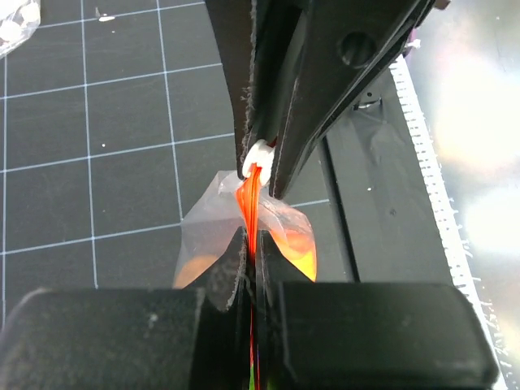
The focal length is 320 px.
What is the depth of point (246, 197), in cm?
12.3
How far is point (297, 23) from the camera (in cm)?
10.1
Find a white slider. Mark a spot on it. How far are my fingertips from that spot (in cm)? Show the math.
Where the fingertips would meet: at (253, 235), depth ~ 14.9 cm
White slider: at (261, 154), depth ~ 11.7 cm
Ahead = object depth - fingertip depth = 11.7 - 14.9 = -3.2 cm
Right of the fingertips ~ 0.4 cm
Down from the fingertips ~ -3.4 cm
Total distance = sqrt(ahead**2 + right**2 + down**2) = sqrt((-3.2)**2 + 0.4**2 + (-3.4)**2) = 4.7 cm
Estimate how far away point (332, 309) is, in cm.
3.3
